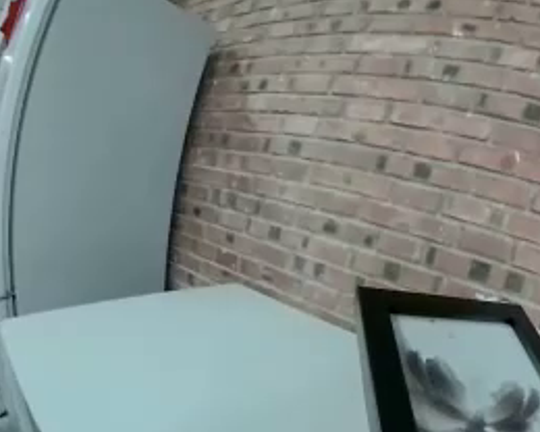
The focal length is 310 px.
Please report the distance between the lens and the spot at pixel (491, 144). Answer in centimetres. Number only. 53.7
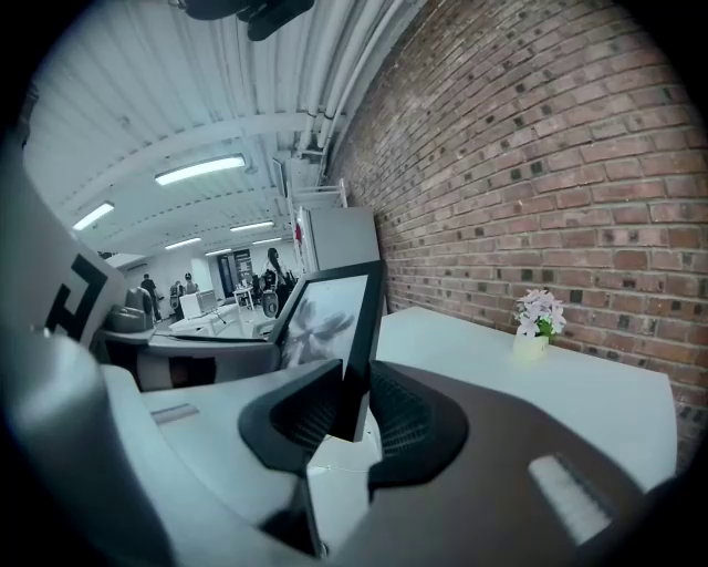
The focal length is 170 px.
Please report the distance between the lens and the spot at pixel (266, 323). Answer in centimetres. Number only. 134.9
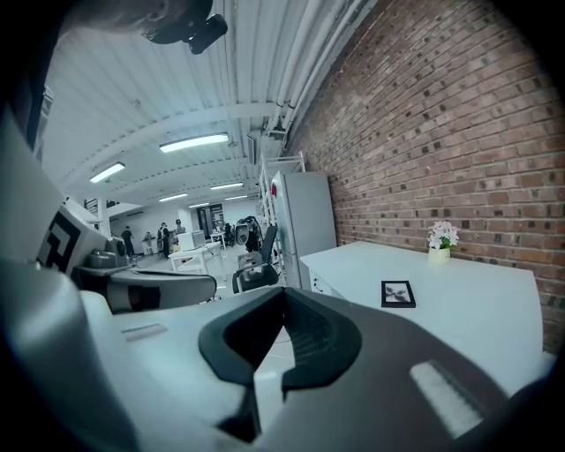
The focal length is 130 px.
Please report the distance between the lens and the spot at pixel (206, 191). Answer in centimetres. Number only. 375.8
